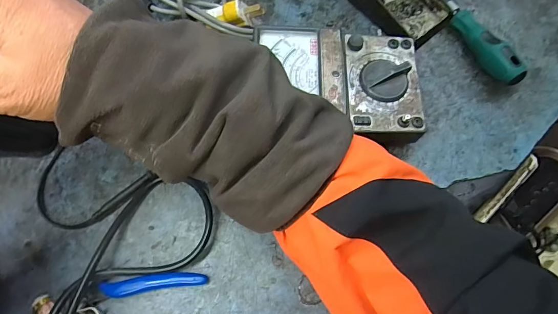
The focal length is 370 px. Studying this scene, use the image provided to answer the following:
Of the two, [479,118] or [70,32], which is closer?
[70,32]

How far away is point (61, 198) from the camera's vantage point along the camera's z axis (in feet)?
1.16

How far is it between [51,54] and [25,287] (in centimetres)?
24.3

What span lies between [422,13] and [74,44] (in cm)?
38.0

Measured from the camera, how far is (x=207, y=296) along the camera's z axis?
12.85 inches

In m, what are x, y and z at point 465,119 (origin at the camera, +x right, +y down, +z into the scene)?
(0.198, -0.039, 0.389)

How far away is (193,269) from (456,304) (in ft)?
0.72

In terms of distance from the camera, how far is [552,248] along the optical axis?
1065 millimetres

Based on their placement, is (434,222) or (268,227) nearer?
(434,222)

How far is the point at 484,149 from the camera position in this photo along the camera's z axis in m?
0.38

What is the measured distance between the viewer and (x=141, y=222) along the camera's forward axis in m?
0.34

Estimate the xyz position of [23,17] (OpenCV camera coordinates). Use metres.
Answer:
(-0.128, -0.070, 0.183)

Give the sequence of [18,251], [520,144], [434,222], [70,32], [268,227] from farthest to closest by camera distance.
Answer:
[520,144], [18,251], [268,227], [434,222], [70,32]

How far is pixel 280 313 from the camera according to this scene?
0.32m

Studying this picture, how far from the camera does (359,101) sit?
347mm

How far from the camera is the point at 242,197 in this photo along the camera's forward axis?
238 mm

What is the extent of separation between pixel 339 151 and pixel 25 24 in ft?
0.62

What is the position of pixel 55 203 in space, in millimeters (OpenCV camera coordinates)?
(-214, 45, 350)

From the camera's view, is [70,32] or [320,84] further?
[320,84]

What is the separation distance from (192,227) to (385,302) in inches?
7.40

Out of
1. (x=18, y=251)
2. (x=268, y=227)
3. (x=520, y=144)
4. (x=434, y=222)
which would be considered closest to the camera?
(x=434, y=222)

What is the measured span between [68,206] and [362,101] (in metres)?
0.30

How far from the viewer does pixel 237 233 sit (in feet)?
1.13
